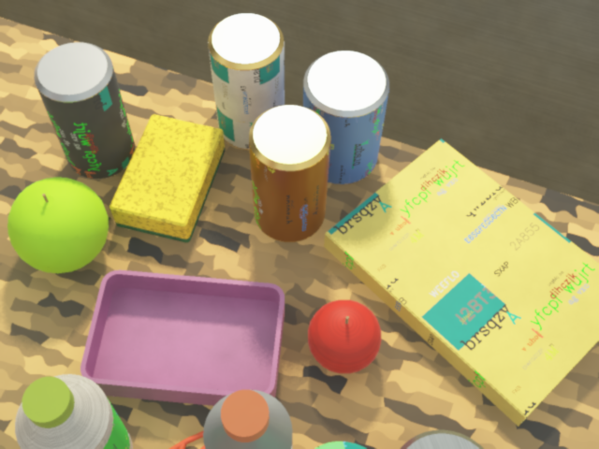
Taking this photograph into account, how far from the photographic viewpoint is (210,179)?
73.3cm

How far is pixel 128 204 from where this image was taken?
2.281 ft

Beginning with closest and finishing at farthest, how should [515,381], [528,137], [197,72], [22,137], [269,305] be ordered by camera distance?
[515,381]
[269,305]
[22,137]
[528,137]
[197,72]

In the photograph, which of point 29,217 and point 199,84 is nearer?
point 29,217

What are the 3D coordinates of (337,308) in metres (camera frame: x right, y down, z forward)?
(0.030, 0.067, 0.624)

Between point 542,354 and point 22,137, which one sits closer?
point 542,354

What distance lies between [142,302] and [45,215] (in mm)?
111

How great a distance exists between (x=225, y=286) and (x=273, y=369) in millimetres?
87

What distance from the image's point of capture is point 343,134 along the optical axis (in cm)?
67.6

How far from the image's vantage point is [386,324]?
2.213ft

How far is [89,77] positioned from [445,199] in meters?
0.329

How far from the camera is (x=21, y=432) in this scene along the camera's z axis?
0.518 meters

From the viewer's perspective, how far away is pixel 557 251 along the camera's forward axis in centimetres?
68.6

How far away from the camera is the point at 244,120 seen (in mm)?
724

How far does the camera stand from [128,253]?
2.320 feet

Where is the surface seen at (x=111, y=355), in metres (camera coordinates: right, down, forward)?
(-0.157, 0.110, 0.653)

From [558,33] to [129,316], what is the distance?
694mm
